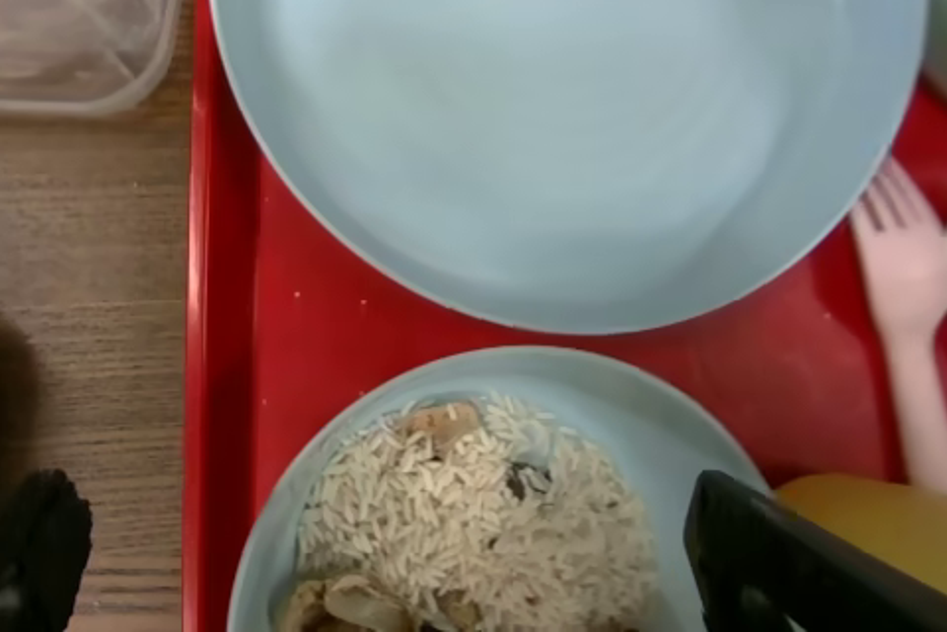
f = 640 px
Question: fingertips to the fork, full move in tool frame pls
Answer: Right 14.6cm, up 0.6cm, forward 9.8cm

